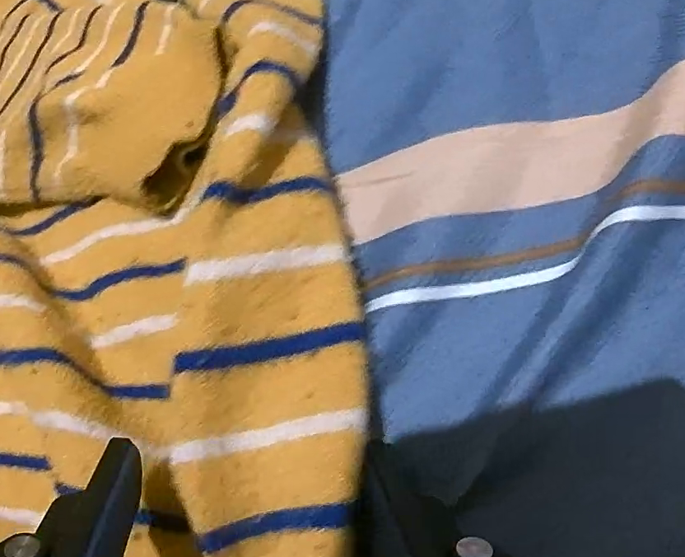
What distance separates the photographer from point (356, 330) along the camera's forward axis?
0.119 meters

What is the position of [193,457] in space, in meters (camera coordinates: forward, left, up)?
(0.112, 0.035, -0.043)

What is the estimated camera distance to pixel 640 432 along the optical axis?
0.316ft

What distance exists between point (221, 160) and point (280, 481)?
0.087 m

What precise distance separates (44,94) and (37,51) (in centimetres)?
7.4

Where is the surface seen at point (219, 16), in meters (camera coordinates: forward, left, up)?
(0.162, 0.040, 0.096)

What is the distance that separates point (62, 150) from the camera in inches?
6.42

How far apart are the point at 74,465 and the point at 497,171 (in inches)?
5.57

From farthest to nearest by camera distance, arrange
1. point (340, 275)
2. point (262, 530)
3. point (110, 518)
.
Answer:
point (340, 275) > point (262, 530) > point (110, 518)

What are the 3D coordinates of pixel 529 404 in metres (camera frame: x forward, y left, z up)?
(0.108, -0.044, -0.027)

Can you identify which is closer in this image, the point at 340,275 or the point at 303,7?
the point at 340,275

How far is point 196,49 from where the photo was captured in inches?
6.19

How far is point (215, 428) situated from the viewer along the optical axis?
0.114m

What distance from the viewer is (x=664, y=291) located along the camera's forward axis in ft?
0.333

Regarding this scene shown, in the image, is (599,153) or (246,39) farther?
(246,39)

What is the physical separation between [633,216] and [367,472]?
0.088 metres

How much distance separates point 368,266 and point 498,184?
1.65 inches

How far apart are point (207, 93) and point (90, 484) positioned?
12.2 cm

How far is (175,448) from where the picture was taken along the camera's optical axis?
0.115 meters

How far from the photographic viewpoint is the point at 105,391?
0.440 feet

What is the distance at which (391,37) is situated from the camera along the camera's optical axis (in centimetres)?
15.6

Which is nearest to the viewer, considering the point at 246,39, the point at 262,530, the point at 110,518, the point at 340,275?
the point at 110,518
